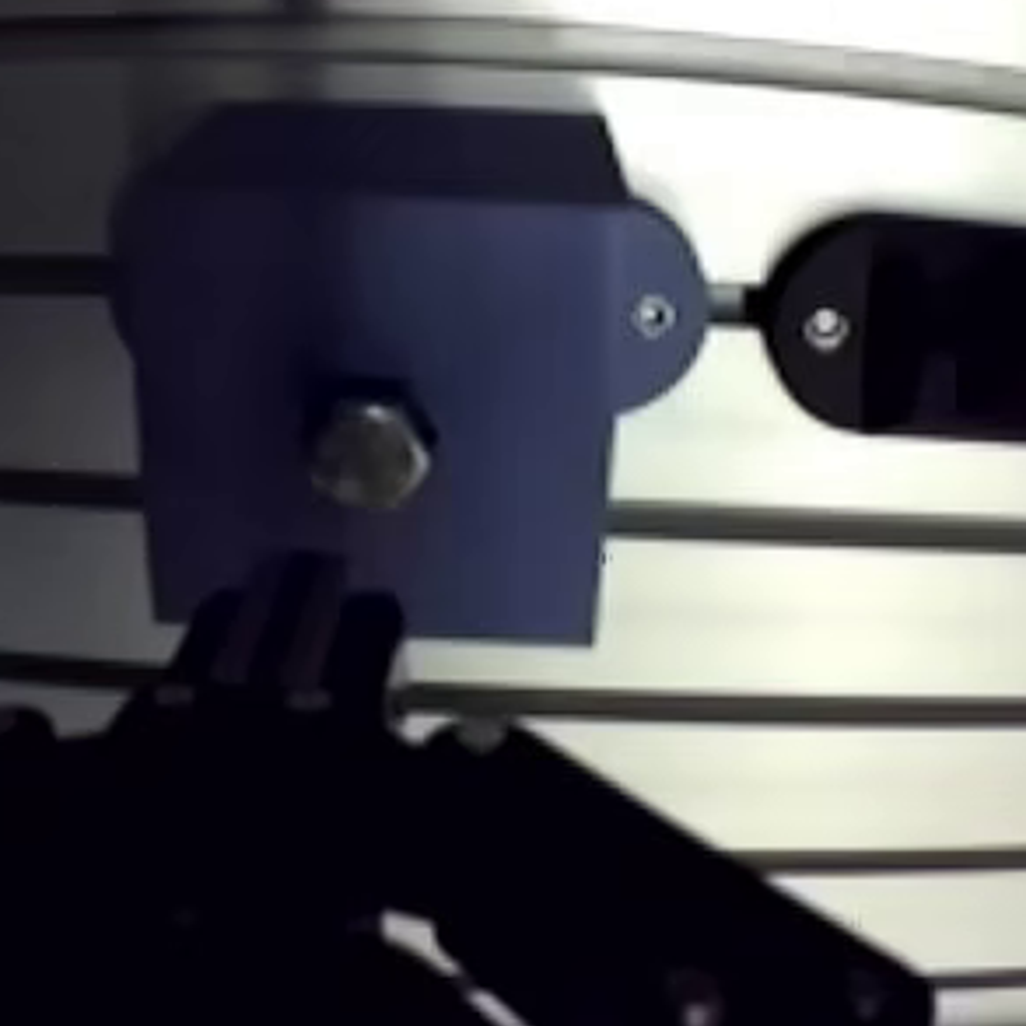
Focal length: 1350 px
the small metallic bolt at pixel (372, 456) grasp width = 1.7cm
